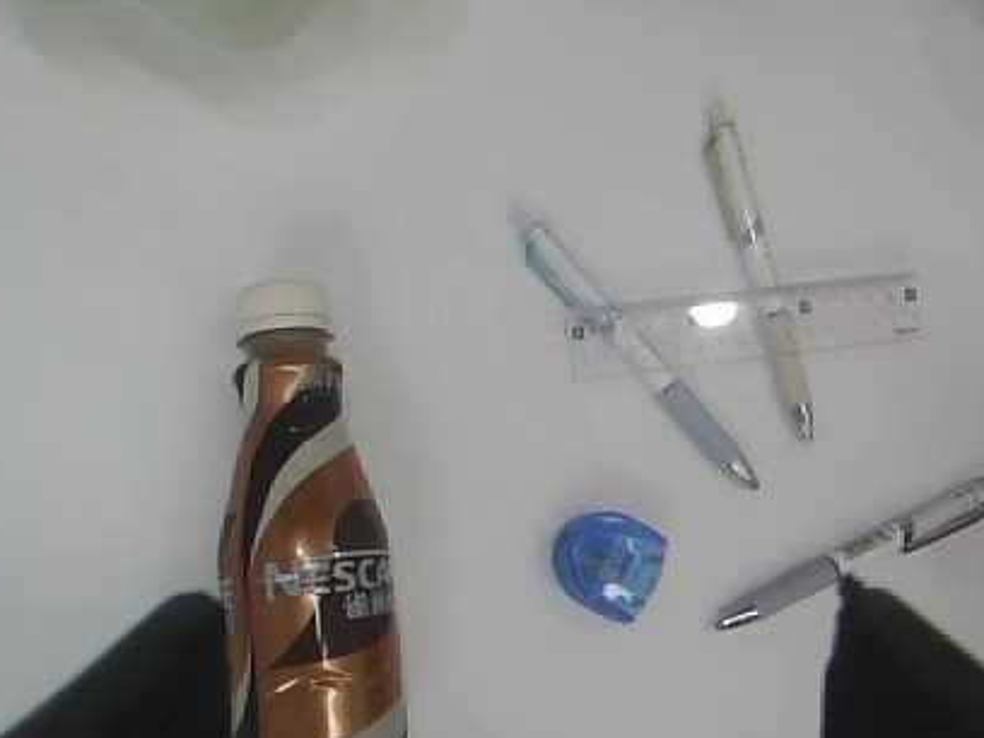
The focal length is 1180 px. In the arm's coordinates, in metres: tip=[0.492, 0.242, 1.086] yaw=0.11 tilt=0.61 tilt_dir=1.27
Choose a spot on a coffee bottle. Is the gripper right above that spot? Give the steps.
Coffee bottle: at (309, 551)
Spot straight below the gripper: (289, 611)
Error right in the picture: about 0.005 m
Error up in the picture: about 0.019 m
Picture right, in the arm's axes = (cos(yaw), sin(yaw)) = (cos(0.11), sin(0.11)) = (0.994, 0.110)
Picture up, in the arm's axes = (-sin(yaw), cos(yaw)) = (-0.110, 0.994)
Move = error right * picture right + error up * picture up = 0.005 * (0.994, 0.110) + 0.019 * (-0.110, 0.994) = (0.003, 0.019) m
New position = tip + move = (0.492, 0.242) + (0.003, 0.019) = (0.495, 0.261) m
Length of the move = sqrt(0.003^2 + 0.019^2) = 0.019 m
Lined up (within 0.02 m)? 0.019 < 0.02, so yes
